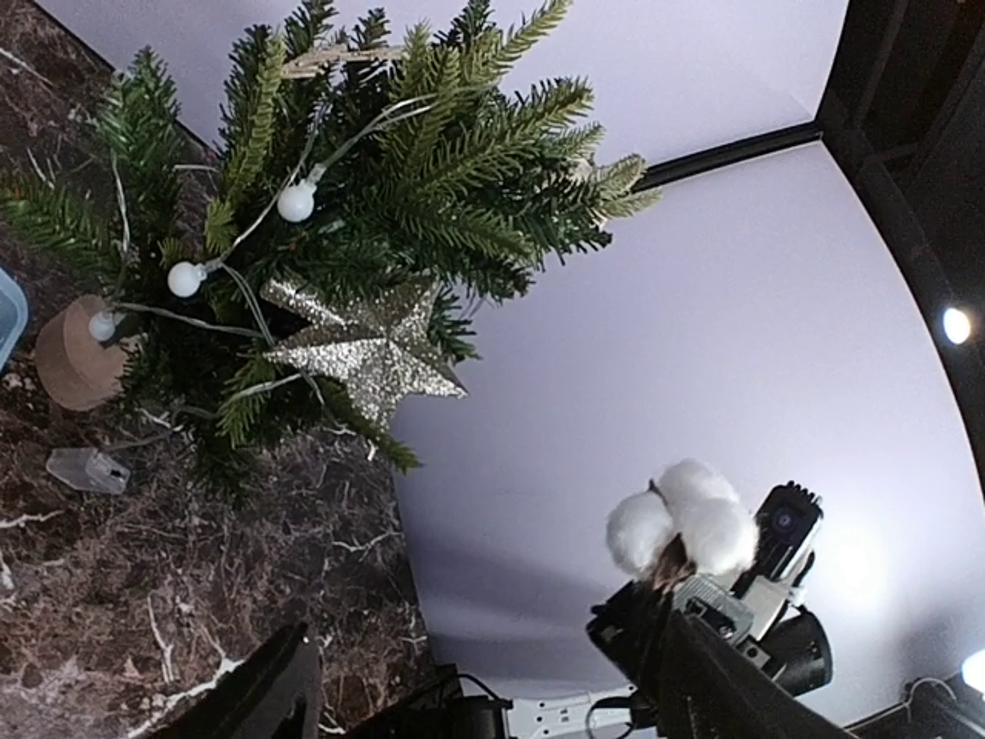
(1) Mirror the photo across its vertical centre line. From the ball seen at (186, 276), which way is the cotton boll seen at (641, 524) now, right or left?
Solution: left
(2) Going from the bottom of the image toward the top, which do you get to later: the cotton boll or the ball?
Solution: the ball
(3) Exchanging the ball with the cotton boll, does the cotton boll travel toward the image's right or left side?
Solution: left
